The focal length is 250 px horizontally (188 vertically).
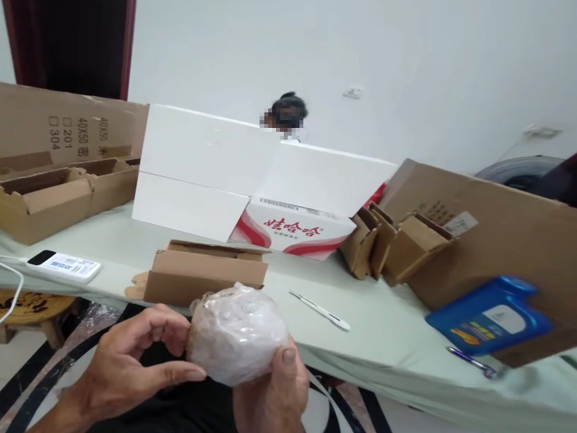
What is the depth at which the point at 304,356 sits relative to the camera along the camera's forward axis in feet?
2.16

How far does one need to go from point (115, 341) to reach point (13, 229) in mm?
549

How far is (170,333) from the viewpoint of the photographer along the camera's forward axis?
220 mm

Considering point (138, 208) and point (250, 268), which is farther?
point (138, 208)

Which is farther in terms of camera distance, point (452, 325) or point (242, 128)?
point (452, 325)

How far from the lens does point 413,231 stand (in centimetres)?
92.1

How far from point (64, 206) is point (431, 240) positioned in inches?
38.97

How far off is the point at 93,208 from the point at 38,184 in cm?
17.4

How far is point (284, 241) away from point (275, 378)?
0.66 m

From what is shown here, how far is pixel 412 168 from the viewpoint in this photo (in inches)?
51.10

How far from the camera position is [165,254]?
0.37 meters

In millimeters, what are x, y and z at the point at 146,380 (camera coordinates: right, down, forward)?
(-107, 178, 161)

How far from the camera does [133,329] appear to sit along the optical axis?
0.571 ft

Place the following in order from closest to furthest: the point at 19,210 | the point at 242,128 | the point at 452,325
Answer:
the point at 19,210
the point at 242,128
the point at 452,325

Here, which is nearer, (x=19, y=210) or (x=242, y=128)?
(x=19, y=210)

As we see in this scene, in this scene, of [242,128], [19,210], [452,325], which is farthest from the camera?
[452,325]

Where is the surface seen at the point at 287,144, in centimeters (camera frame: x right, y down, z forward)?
(-0.9, -25.1, 73.1)

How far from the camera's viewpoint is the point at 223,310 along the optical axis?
0.22 m

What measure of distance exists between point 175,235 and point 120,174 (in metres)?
0.31

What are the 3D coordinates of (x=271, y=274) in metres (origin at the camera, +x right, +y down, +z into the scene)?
(-0.045, 0.223, 0.741)

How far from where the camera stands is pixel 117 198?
0.73m

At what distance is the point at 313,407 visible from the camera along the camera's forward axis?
86.1 centimetres

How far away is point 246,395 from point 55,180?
762 millimetres
